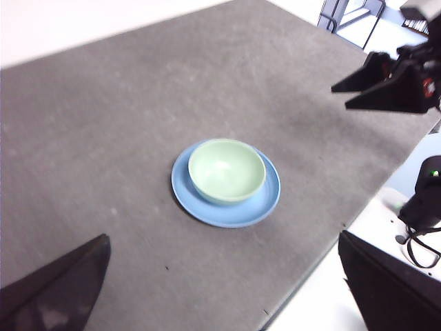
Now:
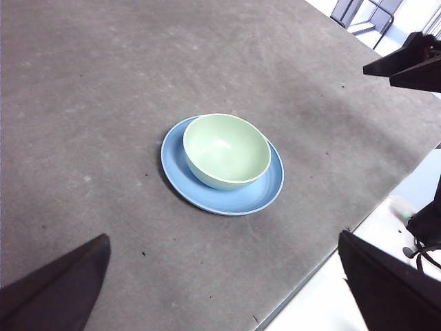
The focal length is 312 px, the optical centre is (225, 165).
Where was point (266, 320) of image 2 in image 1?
[275, 312]
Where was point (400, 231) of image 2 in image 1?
[392, 221]
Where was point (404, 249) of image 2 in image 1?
[397, 237]
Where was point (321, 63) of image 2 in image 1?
[309, 72]
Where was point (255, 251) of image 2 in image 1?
[261, 254]
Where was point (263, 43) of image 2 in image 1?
[253, 63]
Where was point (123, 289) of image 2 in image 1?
[154, 299]
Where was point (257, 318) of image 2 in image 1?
[267, 311]
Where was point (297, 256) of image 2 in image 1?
[298, 254]
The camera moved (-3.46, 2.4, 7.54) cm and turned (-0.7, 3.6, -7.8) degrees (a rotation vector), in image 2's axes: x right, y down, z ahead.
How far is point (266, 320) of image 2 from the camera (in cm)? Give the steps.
Match in image 1: (275, 312)
Lens distortion: small
With the camera's turn undone = (275, 312) rotated by (0.7, -3.6, 7.8) degrees = (235, 311)
Disparity in x = 235 - 266 = -31 px
Pixels from centre = 235 - 225 = 10 px
Depth = (focal length * move right - pixels from centre * move ahead) / disparity = (312 * (-3.46) - 10 * 7.54) / (-31) = (-1079.52 - 75.4) / (-31) = -1154.92 / (-31) = 37.3 cm
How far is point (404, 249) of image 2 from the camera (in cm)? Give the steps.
Match in image 1: (397, 237)
Lens distortion: small
With the camera's turn undone = (397, 237) rotated by (0.7, -3.6, 7.8) degrees = (361, 251)
Disparity in x = 361 - 404 = -43 px
Pixels from centre = 361 - 225 = 136 px
Depth = (focal length * move right - pixels from centre * move ahead) / disparity = (312 * (-3.46) - 136 * 7.54) / (-43) = (-1079.52 - 1025.44) / (-43) = -2104.96 / (-43) = 49.0 cm
